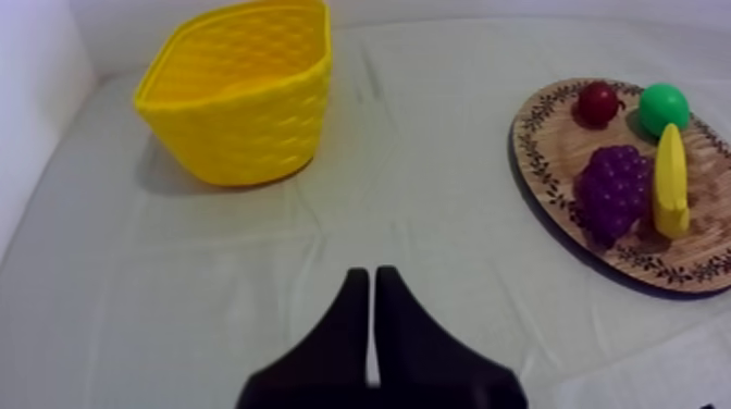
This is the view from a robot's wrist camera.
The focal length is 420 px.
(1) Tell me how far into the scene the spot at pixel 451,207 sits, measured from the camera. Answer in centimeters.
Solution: Roughly 38.6 cm.
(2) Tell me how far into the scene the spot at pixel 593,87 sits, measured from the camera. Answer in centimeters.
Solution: Roughly 43.0 cm.
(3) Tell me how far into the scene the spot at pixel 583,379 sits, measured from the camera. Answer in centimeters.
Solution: Roughly 25.9 cm.
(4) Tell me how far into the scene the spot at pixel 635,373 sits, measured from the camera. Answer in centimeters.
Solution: Roughly 25.2 cm.
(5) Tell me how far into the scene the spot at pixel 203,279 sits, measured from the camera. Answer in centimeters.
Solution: Roughly 35.1 cm.
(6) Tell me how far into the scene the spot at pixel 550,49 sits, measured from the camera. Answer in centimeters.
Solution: Roughly 58.8 cm.
